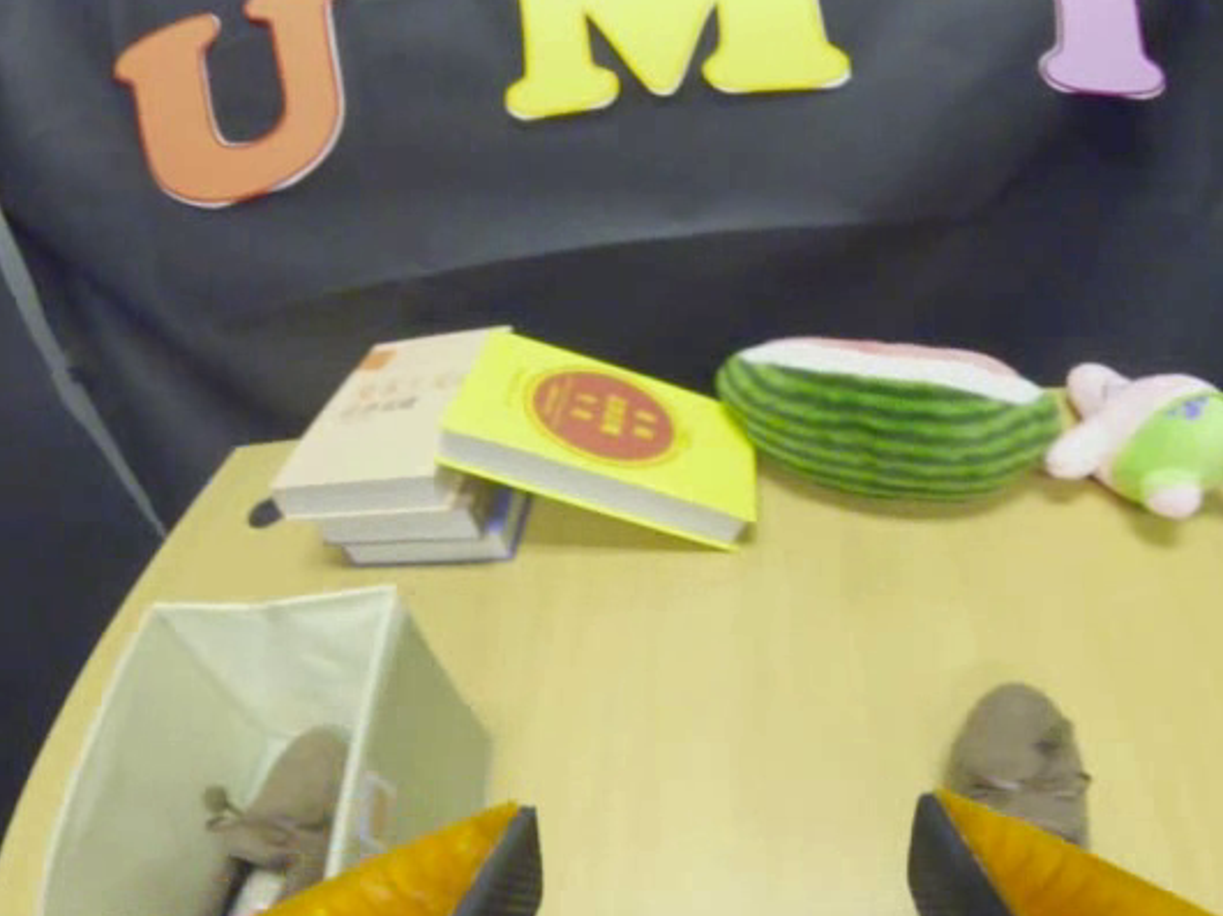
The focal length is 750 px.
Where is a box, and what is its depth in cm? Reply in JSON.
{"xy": [257, 672], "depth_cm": 39.3}
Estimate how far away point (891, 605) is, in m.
0.56
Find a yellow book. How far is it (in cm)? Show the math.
Location: (573, 430)
Opposite edges: (457, 393), (755, 485)
Size in pixels = √((755 − 457)² + (485 − 393)²) = 312 px
Real size ≈ 26.8 cm
Distance from the camera = focal length × real size ÷ size in pixels = 750 × 26.8 ÷ 312 = 64.4 cm
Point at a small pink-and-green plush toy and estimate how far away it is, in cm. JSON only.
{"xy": [1168, 437], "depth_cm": 53.7}
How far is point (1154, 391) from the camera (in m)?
0.57
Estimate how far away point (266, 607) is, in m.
0.36
